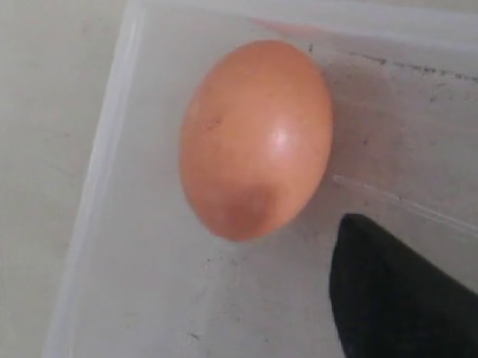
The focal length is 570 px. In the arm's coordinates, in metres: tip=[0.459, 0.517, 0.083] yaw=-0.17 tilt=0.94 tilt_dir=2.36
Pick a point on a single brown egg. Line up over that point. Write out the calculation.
Single brown egg: at (256, 138)
Where the gripper would land: (280, 241)
Gap right in the image ≈ 0.002 m
Gap up in the image ≈ 0.026 m
Image right, in the arm's axes = (cos(yaw), sin(yaw)) = (cos(-0.17), sin(-0.17)) = (0.986, -0.169)
Image up, in the arm's axes = (-sin(yaw), cos(yaw)) = (0.169, 0.986)
Move = gap right × image right + gap up × image up = 0.002 × (0.986, -0.169) + 0.026 × (0.169, 0.986) = (0.006, 0.025) m
Goal = tip + move = (0.459, 0.517) + (0.006, 0.025) = (0.465, 0.542) m
Length of the move = √(0.006² + 0.025²) = 0.026 m
Already lined up (within 0.02 m)? 0.026 ≥ 0.02, so no
